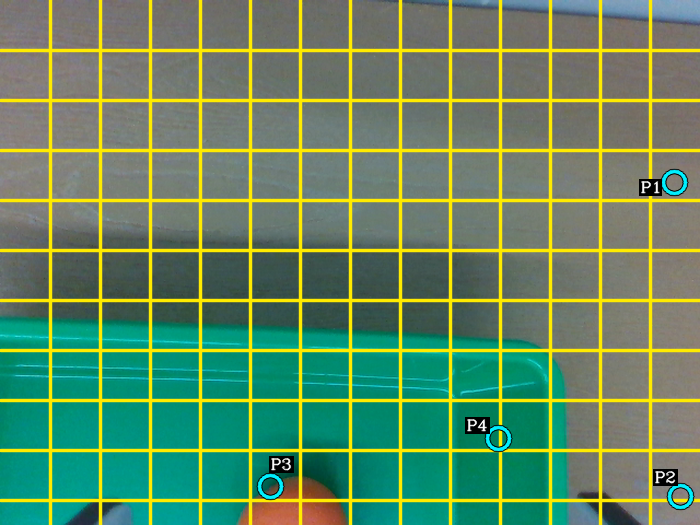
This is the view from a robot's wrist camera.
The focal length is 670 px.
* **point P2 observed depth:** 49.8 centimetres
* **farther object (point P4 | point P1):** point P1
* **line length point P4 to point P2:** 17.8 centimetres
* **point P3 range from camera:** 47.4 centimetres
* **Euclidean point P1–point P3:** 38.6 centimetres
